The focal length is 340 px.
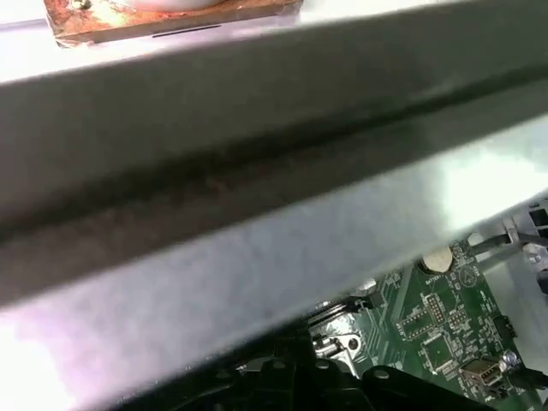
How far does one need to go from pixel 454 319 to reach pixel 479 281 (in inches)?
1.18

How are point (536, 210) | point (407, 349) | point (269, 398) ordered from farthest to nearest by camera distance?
point (536, 210), point (407, 349), point (269, 398)

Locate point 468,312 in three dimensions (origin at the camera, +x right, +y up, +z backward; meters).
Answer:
(0.114, -0.060, -0.195)

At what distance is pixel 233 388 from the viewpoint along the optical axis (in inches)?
3.69

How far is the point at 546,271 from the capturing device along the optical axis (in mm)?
228

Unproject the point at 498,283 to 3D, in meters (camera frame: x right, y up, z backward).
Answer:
(0.149, -0.049, -0.222)

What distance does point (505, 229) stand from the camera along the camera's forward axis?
233 millimetres

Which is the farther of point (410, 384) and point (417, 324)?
point (417, 324)

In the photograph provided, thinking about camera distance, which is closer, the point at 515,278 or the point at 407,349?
the point at 407,349

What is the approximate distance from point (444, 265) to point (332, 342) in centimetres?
7.9

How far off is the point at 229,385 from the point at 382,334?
111mm

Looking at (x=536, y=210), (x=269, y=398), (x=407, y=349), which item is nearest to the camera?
(x=269, y=398)

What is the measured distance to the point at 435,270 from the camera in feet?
0.617

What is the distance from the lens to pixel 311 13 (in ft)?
0.777

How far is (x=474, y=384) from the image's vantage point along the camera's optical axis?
7.32 inches

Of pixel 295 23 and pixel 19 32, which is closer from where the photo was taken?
pixel 19 32

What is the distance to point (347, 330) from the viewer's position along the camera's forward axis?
17.4 cm

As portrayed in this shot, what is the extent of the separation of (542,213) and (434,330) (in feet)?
0.377

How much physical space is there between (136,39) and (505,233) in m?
0.272

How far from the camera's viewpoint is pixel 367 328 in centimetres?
17.8

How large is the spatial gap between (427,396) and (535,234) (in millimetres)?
202

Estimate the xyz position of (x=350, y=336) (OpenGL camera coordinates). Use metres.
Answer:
(0.040, -0.065, -0.173)

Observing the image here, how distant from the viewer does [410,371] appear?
17.9 centimetres
